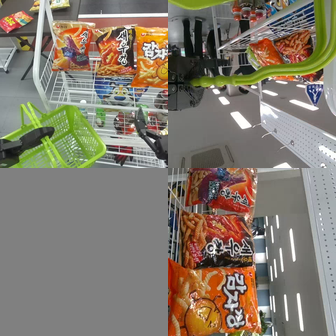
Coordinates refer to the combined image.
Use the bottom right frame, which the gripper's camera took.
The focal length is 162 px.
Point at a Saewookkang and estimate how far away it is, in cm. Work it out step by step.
Position in the image: (223, 190)
Edges: (186, 187), (256, 190)
Span in the image = sqrt((256 - 186)^2 + (190 - 187)^2) = 70 px
True span ≈ 20.6 cm
Distance from the camera = focal length * true span / span in the image = 162 * 20.6 / 70 = 47.7 cm
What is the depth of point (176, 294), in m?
0.301
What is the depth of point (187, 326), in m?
0.299
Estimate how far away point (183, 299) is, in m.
0.300
